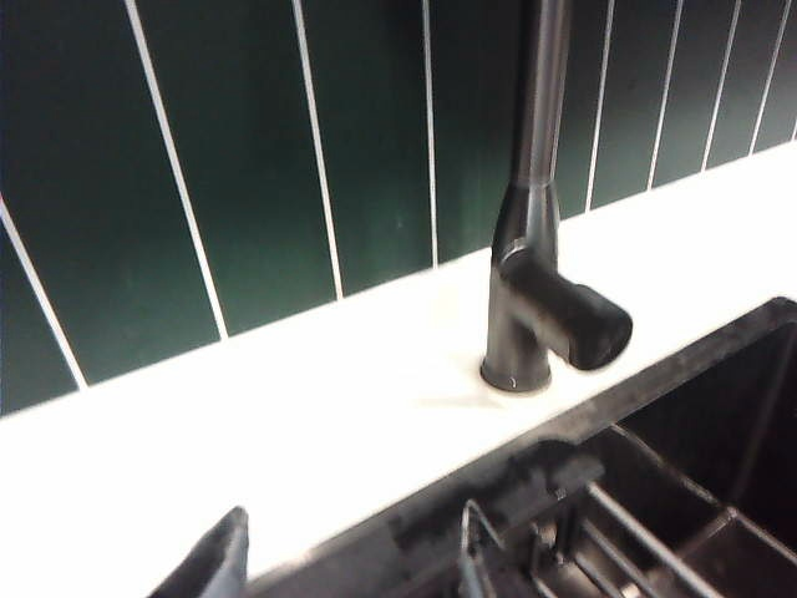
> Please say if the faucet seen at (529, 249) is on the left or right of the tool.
right
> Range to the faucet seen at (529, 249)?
12.7 inches
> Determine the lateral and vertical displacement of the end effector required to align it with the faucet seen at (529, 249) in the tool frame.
3.0 inches right, 2.0 inches down
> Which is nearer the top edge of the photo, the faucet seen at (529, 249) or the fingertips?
the faucet seen at (529, 249)
